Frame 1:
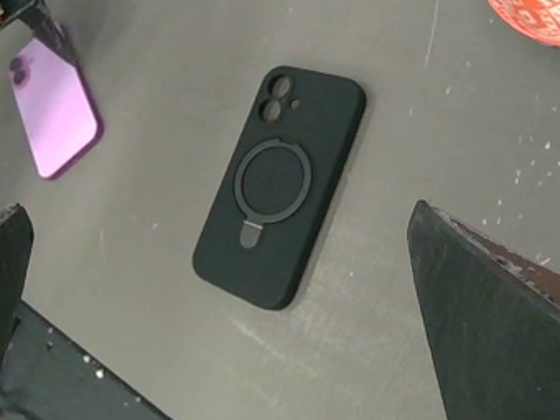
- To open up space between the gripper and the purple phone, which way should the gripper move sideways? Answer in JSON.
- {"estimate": "right"}
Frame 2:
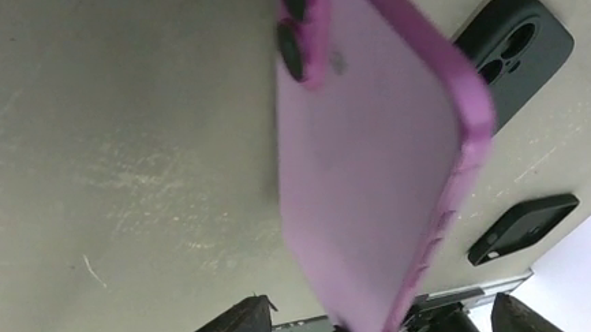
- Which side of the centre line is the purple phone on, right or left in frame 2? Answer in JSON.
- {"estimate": "right"}
